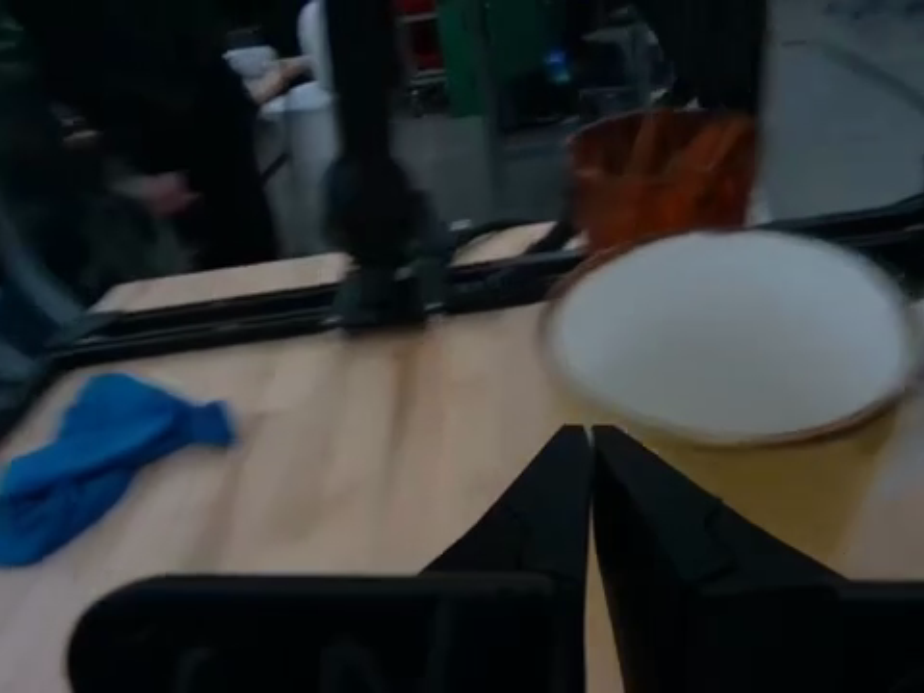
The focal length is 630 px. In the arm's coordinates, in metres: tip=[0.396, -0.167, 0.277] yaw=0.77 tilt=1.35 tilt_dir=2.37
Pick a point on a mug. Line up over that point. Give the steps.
Mug: at (682, 314)
Spot straight below the gripper: below the image
Error right in the image ≈ 0.029 m
Error up in the image ≈ 0.073 m
Image right, in the arm's axes = (cos(yaw), sin(yaw)) = (cos(0.77), sin(0.77)) = (0.718, 0.696)
Image up, in the arm's axes = (-sin(yaw), cos(yaw)) = (-0.696, 0.718)
Move = error right · image right + error up · image up = 0.029 · (0.718, 0.696) + 0.073 · (-0.696, 0.718) = (-0.030, 0.073) m
Target = tip + move = (0.396, -0.167) + (-0.030, 0.073) = (0.366, -0.094) m
Distance to move = √((-0.030)² + 0.073²) = 0.079 m
Lined up already (within 0.02 m)? 0.079 ≥ 0.02, so no
